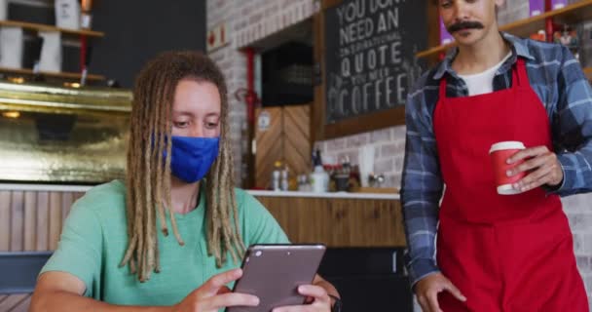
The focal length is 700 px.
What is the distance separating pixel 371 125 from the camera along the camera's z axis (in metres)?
4.23

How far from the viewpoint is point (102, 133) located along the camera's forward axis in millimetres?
3014

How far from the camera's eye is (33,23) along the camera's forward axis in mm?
5453

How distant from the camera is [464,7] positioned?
153 cm

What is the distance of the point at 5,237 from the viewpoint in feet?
8.27

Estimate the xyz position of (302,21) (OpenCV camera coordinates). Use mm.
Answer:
(46, -976, 5070)

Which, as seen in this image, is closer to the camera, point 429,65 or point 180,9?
point 429,65

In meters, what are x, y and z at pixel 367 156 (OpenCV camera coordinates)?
(0.43, 0.00, 4.18)

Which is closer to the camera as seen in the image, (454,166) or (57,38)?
(454,166)

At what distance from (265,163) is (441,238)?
382cm

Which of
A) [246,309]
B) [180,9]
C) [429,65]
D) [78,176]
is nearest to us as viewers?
[246,309]

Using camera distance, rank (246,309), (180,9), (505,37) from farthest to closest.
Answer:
1. (180,9)
2. (505,37)
3. (246,309)

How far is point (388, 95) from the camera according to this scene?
413cm

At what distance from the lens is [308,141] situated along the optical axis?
5.13 meters

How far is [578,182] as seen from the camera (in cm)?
142

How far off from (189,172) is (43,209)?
1.42 meters

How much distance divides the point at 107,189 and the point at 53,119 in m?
1.64

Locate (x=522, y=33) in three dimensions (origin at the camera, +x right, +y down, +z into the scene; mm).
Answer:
(1064, -574, 3270)

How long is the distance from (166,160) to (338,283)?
1.91 metres

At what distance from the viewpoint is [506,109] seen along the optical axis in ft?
5.05

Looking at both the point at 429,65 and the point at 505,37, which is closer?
the point at 505,37

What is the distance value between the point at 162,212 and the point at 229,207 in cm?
16

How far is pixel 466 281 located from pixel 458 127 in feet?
1.14
